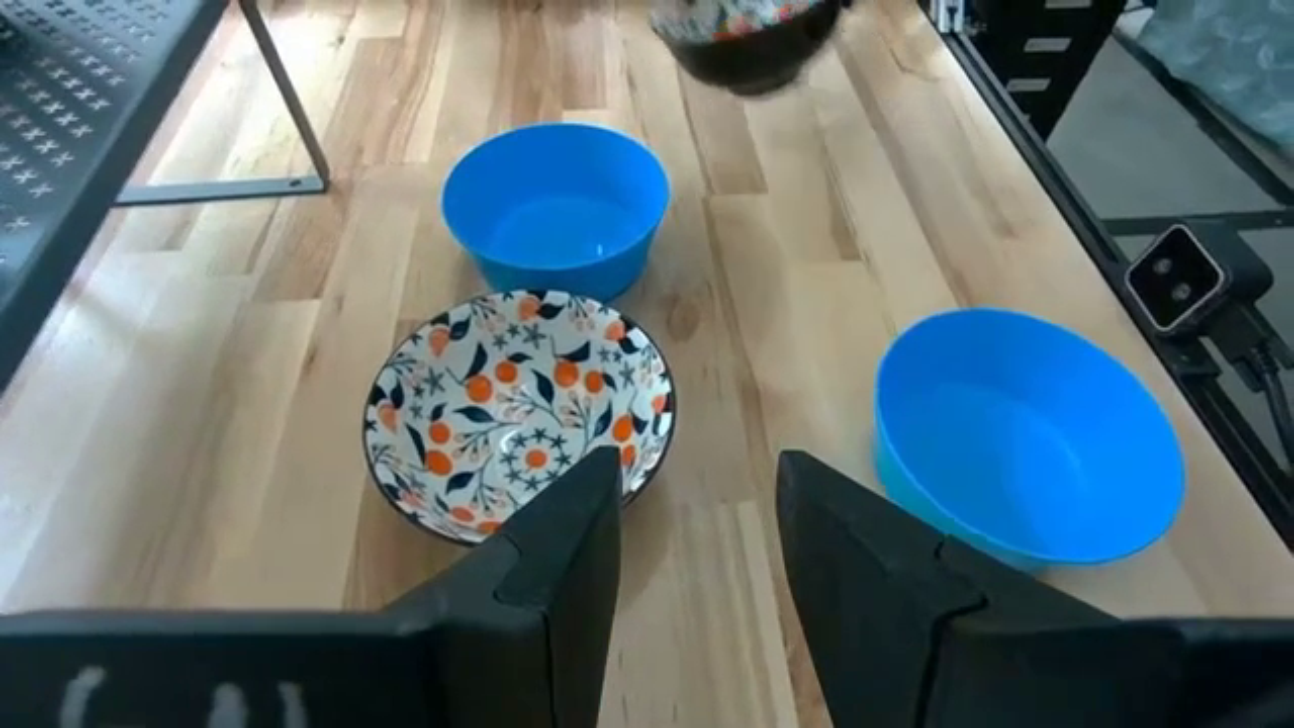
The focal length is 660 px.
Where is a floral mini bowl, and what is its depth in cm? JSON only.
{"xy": [528, 381], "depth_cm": 30.6}
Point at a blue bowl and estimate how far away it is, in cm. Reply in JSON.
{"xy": [1026, 451], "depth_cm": 30.7}
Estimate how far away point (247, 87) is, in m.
0.48
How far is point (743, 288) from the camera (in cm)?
37.2
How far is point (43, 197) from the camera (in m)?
0.20
